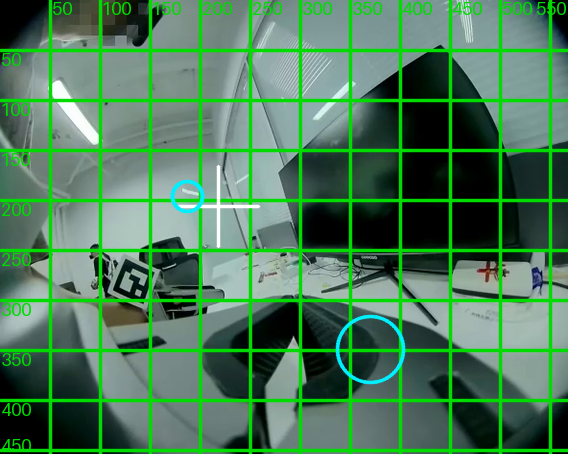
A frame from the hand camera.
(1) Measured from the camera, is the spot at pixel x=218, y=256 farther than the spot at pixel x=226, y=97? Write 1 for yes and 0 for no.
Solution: 1
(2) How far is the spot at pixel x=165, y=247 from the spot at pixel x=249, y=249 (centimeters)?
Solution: 199.9
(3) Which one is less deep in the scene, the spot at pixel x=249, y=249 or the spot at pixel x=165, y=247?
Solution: spot at pixel x=165, y=247
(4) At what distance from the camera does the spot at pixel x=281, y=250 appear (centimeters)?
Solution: 112.9
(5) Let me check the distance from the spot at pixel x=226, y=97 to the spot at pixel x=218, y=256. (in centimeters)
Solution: 263.8
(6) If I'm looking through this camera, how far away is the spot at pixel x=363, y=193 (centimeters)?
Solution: 29.8
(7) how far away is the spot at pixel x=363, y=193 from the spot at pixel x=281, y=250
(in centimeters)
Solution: 89.5
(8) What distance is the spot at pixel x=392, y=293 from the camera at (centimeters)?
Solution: 29.7
